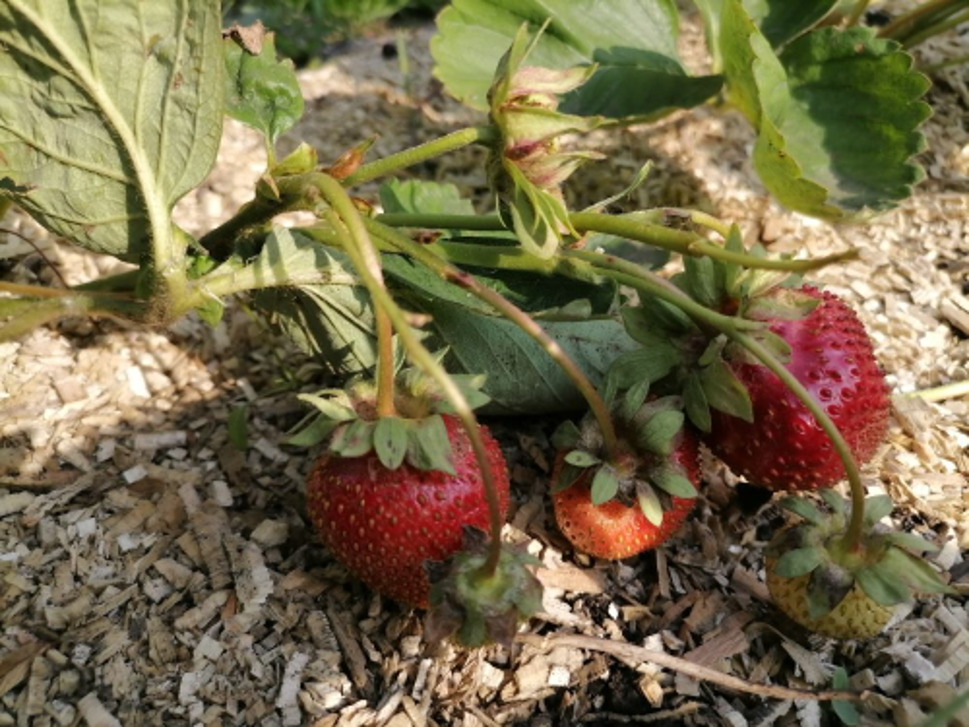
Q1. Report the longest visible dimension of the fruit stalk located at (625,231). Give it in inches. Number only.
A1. 2.7

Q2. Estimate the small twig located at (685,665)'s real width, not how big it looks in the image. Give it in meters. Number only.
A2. 0.002

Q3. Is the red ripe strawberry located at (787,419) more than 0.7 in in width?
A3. yep

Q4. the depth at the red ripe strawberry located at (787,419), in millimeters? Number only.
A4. 232

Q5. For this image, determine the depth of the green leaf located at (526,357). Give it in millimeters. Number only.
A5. 251

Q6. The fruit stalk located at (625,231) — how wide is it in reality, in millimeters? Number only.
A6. 3

